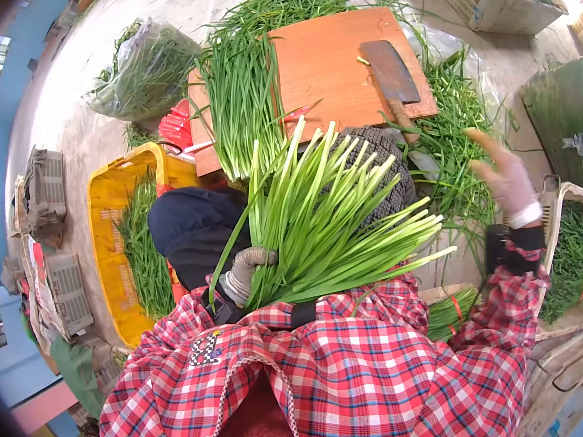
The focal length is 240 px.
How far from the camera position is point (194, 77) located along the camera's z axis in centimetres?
56.2

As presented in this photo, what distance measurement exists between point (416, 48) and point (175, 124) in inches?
33.59

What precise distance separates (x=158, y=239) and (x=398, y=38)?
737mm

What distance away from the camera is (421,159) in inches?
20.50

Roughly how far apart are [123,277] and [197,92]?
77.3 centimetres

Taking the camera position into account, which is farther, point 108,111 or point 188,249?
point 108,111

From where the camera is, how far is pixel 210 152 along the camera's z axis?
557 mm

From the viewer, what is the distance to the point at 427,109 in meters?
0.43

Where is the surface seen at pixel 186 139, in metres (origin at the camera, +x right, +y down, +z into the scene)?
(-0.386, -0.281, 0.771)

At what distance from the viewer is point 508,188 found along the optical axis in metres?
0.20

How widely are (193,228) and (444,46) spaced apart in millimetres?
873

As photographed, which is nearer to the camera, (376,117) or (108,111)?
(376,117)

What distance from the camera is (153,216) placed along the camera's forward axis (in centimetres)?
43.9

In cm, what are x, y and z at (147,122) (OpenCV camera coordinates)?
(-75.9, -48.2, 99.1)

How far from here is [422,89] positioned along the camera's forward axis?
427 mm

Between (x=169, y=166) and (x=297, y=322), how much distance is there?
553 millimetres

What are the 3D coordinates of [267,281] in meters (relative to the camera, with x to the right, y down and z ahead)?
(-0.034, 0.087, 0.322)

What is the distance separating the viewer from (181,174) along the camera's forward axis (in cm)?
65.6

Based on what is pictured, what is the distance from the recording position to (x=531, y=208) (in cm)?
17.6

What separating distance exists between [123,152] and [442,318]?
172.4cm
